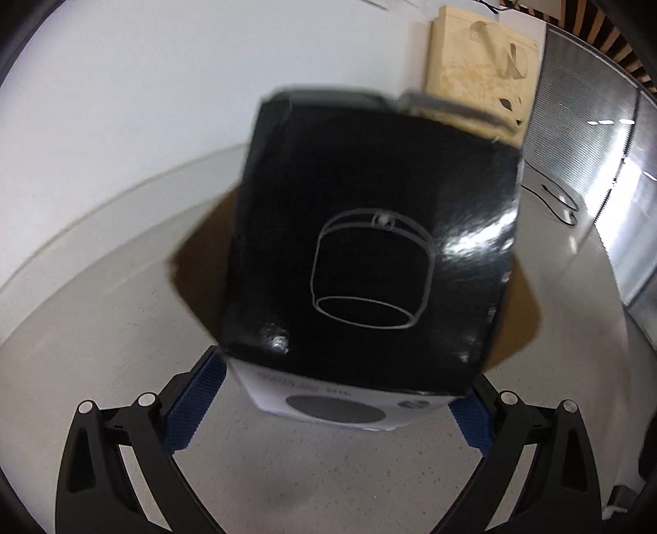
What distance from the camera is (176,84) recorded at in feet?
0.57

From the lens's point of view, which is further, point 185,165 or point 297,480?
point 185,165

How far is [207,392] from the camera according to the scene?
0.08 metres

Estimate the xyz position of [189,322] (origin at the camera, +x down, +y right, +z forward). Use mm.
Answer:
(37, -106, 171)

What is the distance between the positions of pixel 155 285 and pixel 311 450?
0.614 ft

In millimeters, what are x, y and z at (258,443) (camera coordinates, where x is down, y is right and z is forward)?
(99, -41, 120)

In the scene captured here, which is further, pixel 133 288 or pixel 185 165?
pixel 185 165

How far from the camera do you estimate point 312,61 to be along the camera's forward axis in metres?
0.26

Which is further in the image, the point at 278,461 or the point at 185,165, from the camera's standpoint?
the point at 185,165

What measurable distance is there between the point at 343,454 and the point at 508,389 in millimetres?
135

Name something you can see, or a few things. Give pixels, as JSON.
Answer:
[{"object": "black box", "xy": [370, 254]}]

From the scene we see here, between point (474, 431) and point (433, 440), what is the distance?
8.1cm

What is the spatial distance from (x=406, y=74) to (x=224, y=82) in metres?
0.40

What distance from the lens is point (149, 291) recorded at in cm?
18.5

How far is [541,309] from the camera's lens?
199mm

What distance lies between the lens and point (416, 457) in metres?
0.12

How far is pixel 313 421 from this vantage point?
0.13m

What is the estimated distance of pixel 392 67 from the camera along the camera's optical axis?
14.34 inches
